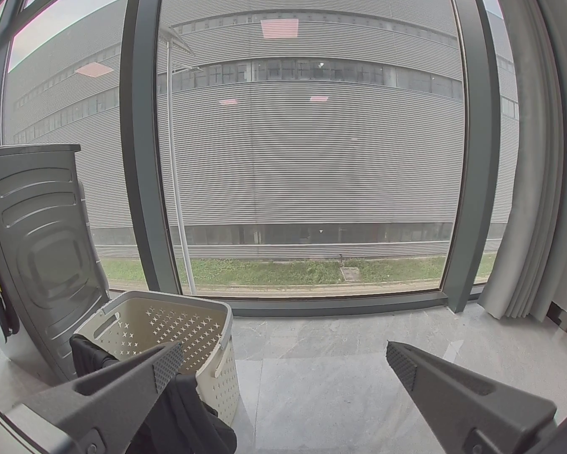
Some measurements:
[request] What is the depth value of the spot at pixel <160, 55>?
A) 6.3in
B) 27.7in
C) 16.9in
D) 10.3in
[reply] B)
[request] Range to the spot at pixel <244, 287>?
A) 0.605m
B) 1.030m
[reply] B)
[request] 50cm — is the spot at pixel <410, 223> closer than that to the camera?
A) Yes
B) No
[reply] B)
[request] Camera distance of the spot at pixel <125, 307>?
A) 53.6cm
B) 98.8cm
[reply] A)
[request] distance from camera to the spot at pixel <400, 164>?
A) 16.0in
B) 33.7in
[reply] B)
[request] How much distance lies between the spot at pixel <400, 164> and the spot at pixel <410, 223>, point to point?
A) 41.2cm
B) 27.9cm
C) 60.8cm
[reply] B)
